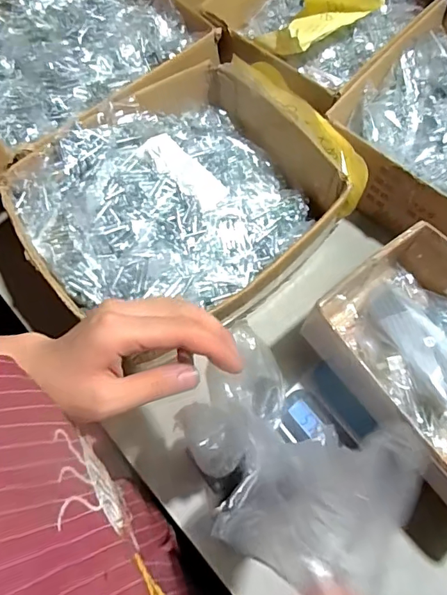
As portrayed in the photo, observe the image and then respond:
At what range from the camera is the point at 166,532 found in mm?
490

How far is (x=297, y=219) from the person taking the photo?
57.1 centimetres

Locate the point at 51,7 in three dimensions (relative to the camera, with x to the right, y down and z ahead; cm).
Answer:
(-23.6, -39.8, 60.7)

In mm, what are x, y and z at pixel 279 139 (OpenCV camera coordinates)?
(72, -205, 583)

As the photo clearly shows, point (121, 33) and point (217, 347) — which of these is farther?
point (121, 33)

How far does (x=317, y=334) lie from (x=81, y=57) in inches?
18.33

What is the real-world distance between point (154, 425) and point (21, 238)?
0.786 ft

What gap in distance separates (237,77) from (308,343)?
337 millimetres

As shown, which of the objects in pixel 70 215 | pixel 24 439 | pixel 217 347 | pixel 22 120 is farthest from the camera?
pixel 22 120

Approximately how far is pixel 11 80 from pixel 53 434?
49.4 cm

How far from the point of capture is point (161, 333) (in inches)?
12.40

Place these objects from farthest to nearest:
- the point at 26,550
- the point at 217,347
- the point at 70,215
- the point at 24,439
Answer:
the point at 70,215
the point at 217,347
the point at 24,439
the point at 26,550

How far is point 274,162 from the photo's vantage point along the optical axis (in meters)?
0.614

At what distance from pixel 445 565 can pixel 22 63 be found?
0.749 metres

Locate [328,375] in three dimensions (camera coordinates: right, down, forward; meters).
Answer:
(0.115, 0.081, 0.533)

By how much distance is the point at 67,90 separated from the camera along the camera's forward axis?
0.581 m

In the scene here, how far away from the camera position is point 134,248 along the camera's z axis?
19.21 inches

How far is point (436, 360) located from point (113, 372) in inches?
12.54

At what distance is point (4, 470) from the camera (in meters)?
0.270

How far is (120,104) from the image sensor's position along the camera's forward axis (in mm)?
537

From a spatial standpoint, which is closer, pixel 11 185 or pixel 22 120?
pixel 11 185

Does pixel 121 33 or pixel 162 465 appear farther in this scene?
pixel 121 33

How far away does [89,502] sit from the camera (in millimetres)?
306
